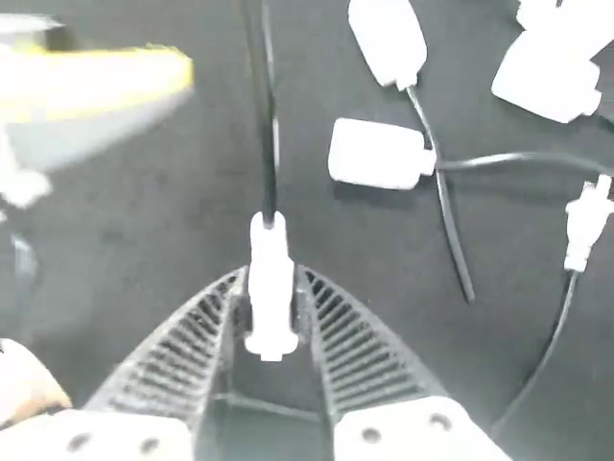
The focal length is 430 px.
So how far away from us is the two-prong plug seen at column 270, row 252 in this picture? (in centimeters) Round it.
Answer:
14 cm.
What's the distance to pixel column 550, row 367 from the camera position? (in centimeters) Round it.
Answer:
23 cm.
Estimate the camera's range to pixel column 66, row 285. (in centimeters) Round it.
Answer:
26 cm.
If you measured straight from the two-prong plug seen at column 270, row 252 to pixel column 66, row 285 with a ruler, what would you get? (in centimeters) Round it.
Answer:
18 cm.
Estimate the camera's range to pixel column 312, row 249. (in centimeters) Round it.
Answer:
25 cm.
